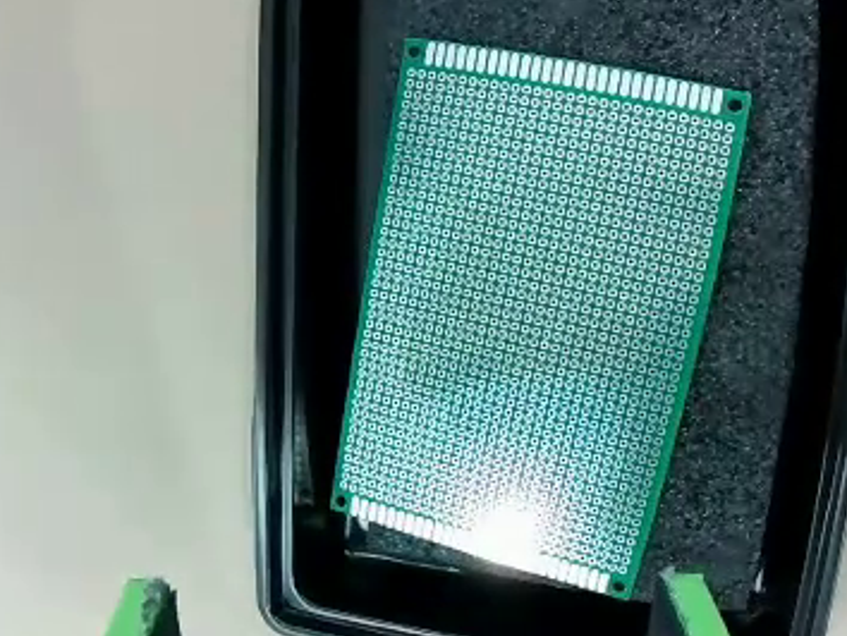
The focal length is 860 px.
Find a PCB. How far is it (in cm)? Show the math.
Location: (549, 312)
Opposite edges: (480, 558), (581, 64)
Span in pixels = sqrt((581 - 480)**2 + (558 - 64)**2) = 504 px
Physical span ~ 12.2 cm
Distance from the camera = focal length * physical span / span in pixels = 860 * 12.2 / 504 = 20.8 cm
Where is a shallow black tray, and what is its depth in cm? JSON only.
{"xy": [293, 242], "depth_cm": 19.5}
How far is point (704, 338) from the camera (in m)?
0.186
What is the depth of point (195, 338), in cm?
24.0
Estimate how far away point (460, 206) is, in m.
0.198
